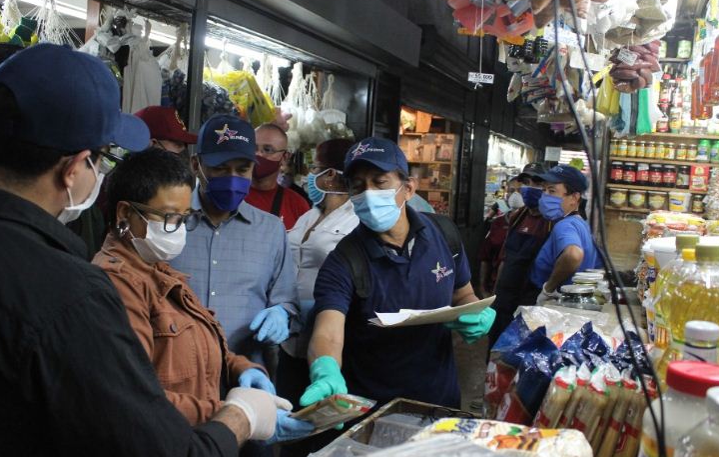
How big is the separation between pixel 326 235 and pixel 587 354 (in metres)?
1.69

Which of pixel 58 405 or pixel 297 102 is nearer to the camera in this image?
pixel 58 405

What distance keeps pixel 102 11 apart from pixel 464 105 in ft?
21.4

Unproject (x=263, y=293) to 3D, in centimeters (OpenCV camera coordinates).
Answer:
(-36, 25, 242)

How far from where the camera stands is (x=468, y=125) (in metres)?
9.41

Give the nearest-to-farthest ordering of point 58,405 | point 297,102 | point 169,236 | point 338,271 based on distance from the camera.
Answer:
point 58,405, point 169,236, point 338,271, point 297,102

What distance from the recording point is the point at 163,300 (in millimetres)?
1648

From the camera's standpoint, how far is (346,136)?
5247 mm

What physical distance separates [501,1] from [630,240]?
5078mm

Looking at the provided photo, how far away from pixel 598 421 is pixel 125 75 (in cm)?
277

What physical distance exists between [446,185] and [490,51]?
2.53 m

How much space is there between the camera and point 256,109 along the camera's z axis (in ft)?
13.3

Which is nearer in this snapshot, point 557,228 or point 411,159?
point 557,228

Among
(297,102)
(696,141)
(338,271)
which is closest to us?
(338,271)

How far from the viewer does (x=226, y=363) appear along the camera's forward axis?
6.08 feet

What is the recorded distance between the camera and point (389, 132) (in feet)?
21.4

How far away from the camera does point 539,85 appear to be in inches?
174

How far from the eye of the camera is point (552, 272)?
164 inches

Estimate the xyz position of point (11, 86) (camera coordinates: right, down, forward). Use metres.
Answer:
(-0.59, -0.24, 1.08)

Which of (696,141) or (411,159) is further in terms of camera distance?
(411,159)

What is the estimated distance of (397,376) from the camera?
2.18 meters

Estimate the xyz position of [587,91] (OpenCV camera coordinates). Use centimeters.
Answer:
(148, -89, 407)

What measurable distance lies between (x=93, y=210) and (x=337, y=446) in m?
1.79
